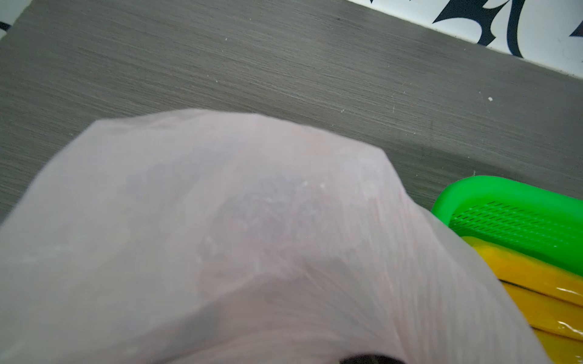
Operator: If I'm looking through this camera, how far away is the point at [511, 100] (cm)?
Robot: Looks like 34.8 centimeters.
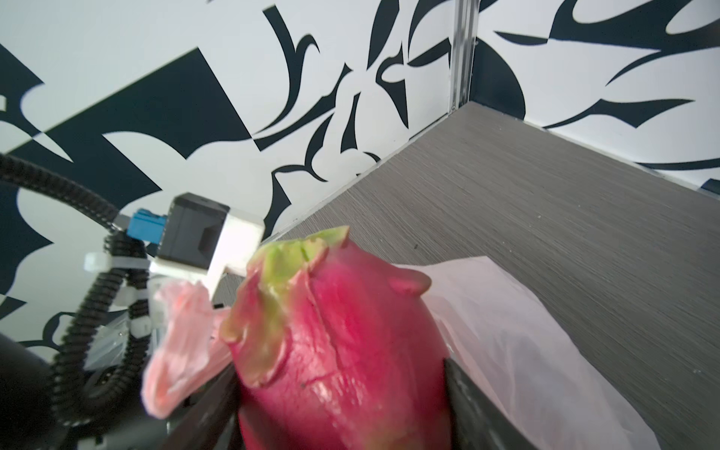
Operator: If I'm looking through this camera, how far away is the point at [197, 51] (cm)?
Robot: Looks like 33.9 centimeters.
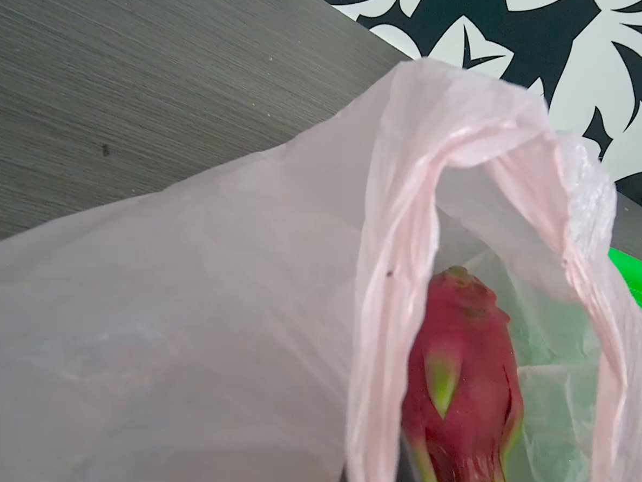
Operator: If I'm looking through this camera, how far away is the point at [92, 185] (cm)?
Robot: Looks like 24.6 centimeters.
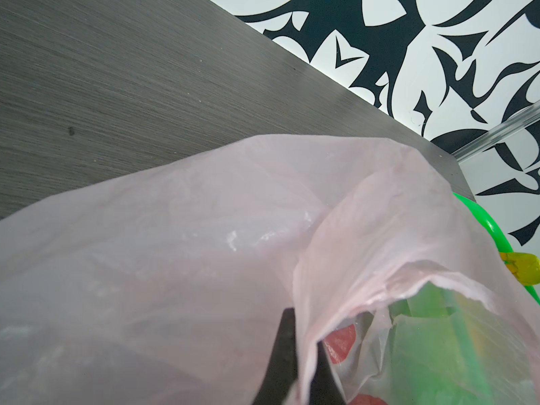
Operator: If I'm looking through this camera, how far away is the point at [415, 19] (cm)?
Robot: Looks like 43.1 centimeters.
